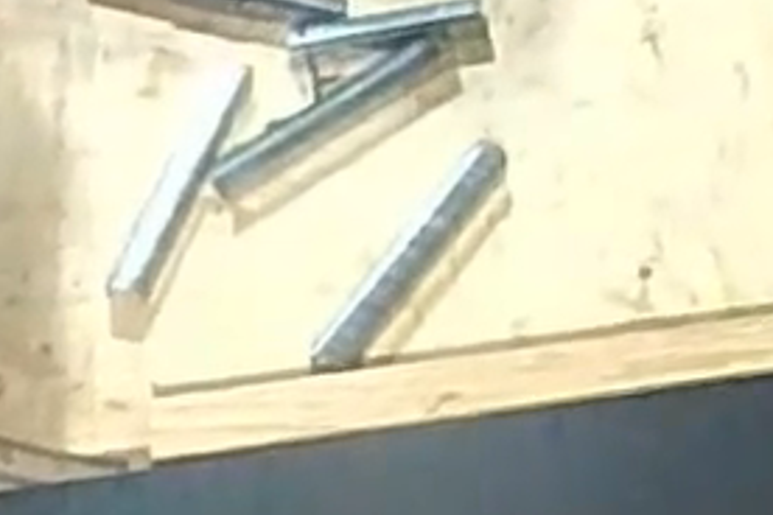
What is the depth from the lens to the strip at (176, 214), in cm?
52.5
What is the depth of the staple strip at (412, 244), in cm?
51.7
